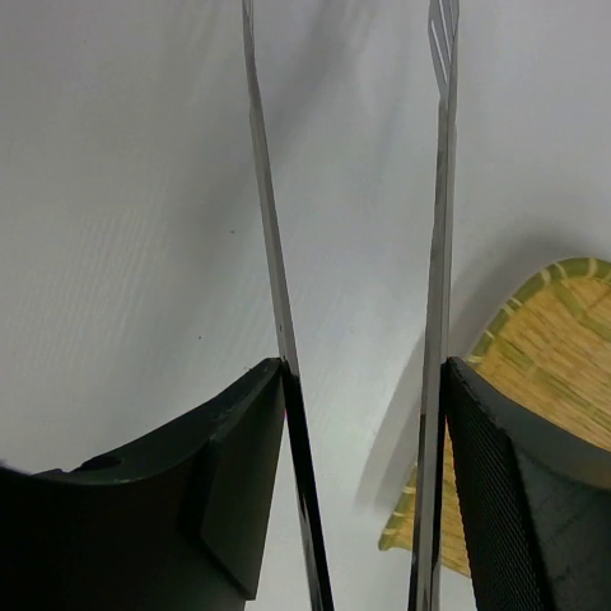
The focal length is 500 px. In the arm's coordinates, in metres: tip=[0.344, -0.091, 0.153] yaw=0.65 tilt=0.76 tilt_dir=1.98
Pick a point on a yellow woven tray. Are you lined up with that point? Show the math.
Yellow woven tray: at (589, 346)
Where the gripper would land if lowered vertically: (310, 307)
Offset right in the picture ≈ 0.172 m
Offset up in the picture ≈ -0.029 m
Picture right, in the arm's axes = (cos(yaw), sin(yaw)) = (cos(0.65), sin(0.65)) = (0.796, 0.605)
Picture up, in the arm's axes = (-sin(yaw), cos(yaw)) = (-0.605, 0.796)
Move = offset right × picture right + offset up × picture up = 0.172 × (0.796, 0.605) + (-0.029) × (-0.605, 0.796) = (0.154, 0.081) m
Target = tip + move = (0.344, -0.091) + (0.154, 0.081) = (0.498, -0.010) m
Distance to move = √(0.154² + 0.081²) = 0.174 m
Lined up (within 0.02 m)? 0.174 ≥ 0.02, so no
